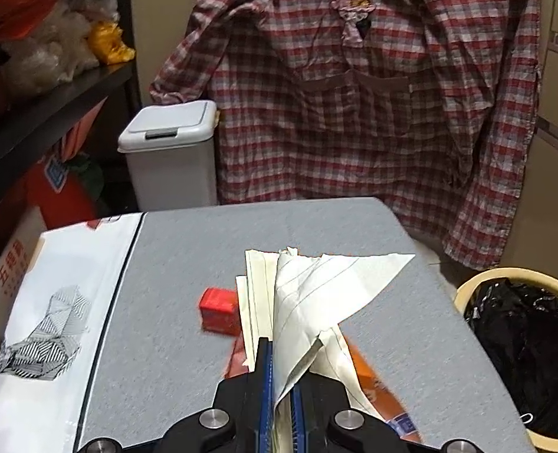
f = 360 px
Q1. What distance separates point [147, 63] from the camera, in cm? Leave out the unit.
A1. 79.3

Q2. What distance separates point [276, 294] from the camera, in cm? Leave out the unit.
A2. 12.6

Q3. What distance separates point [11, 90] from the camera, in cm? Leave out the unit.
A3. 45.5

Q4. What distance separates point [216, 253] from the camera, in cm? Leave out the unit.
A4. 41.8

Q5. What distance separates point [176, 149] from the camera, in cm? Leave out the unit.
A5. 68.0

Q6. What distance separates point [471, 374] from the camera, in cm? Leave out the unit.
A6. 27.9

